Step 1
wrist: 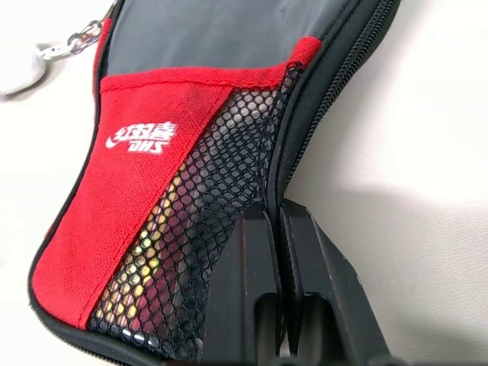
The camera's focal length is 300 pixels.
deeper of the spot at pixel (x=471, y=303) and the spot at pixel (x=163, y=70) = the spot at pixel (x=163, y=70)
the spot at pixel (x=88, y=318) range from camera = 0.101m
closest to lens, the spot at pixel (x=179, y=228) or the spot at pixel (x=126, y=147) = the spot at pixel (x=179, y=228)
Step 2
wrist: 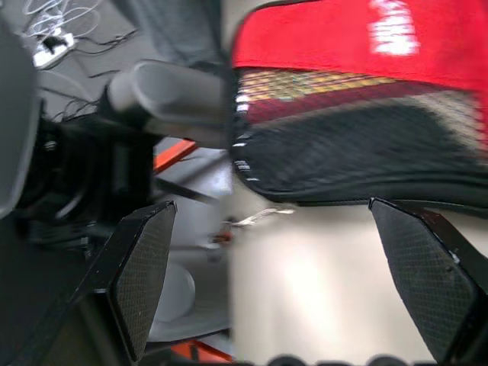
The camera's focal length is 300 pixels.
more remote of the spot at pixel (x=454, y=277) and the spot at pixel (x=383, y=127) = the spot at pixel (x=383, y=127)
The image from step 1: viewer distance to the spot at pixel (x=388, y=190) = 0.111m
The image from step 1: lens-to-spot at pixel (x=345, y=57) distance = 0.103m
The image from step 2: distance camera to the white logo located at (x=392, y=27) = 0.157m
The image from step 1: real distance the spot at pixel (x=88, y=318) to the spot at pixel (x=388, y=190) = 0.116m
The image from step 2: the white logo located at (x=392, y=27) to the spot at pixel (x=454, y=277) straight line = 0.144m
